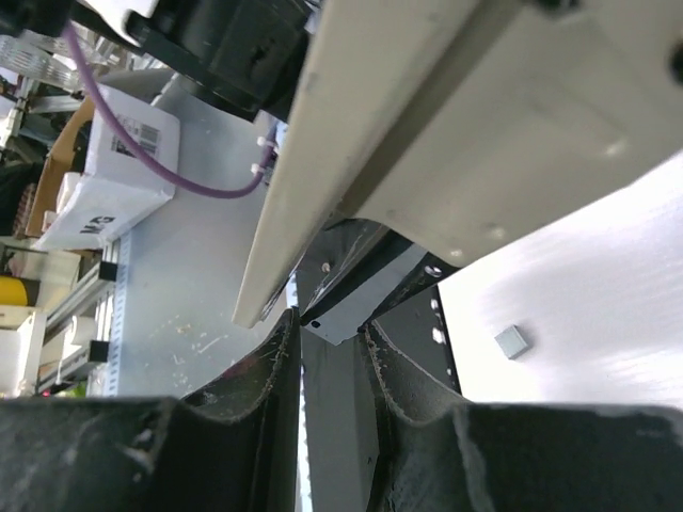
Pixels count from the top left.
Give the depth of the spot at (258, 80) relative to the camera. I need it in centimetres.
It's roughly 24.7 cm from the lens.
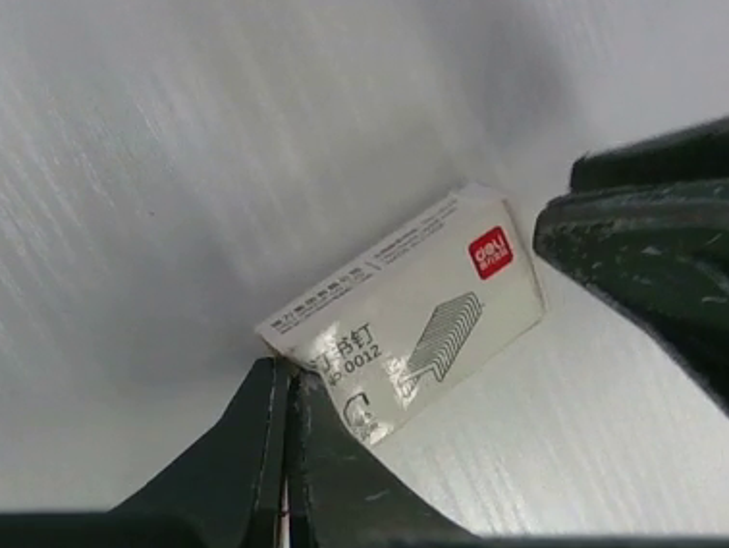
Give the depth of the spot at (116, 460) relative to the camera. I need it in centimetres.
It's roughly 14.1 cm from the lens.
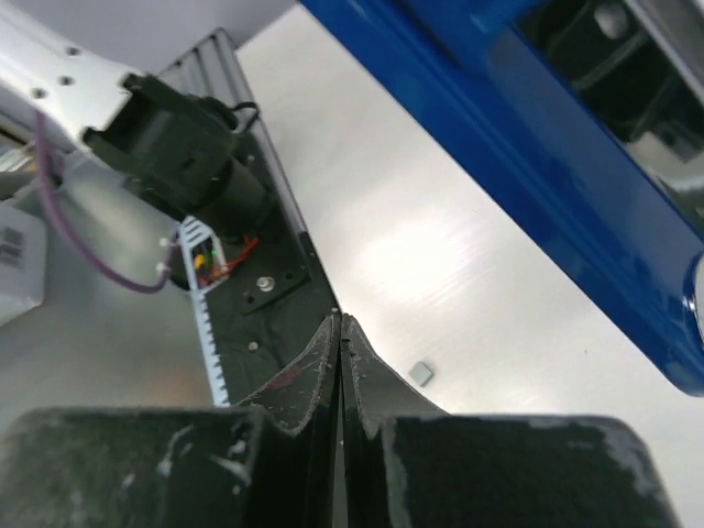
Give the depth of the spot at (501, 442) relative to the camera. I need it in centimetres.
It's roughly 3.2 cm from the lens.
